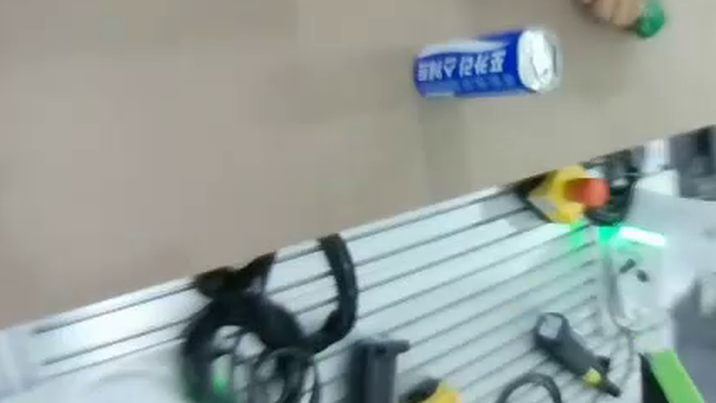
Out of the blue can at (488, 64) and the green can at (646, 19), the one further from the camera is the green can.
